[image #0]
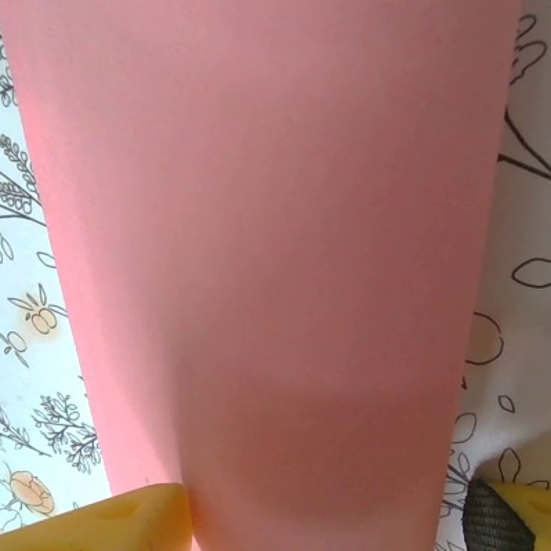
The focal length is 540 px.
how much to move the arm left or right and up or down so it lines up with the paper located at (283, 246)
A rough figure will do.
7 mm left and 50 mm up
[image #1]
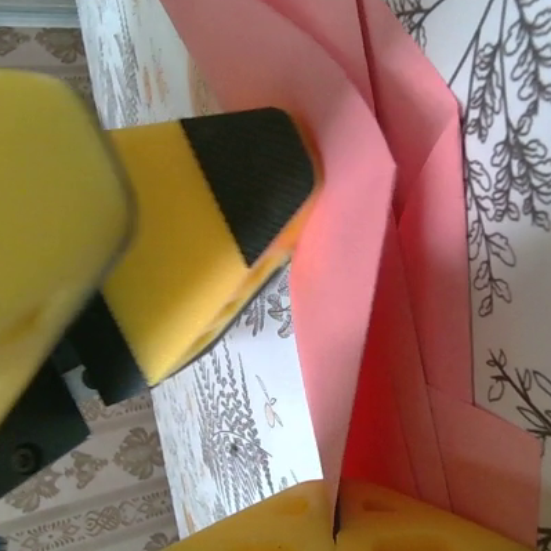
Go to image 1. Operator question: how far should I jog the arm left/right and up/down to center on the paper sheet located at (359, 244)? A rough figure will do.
3 mm right and 45 mm up
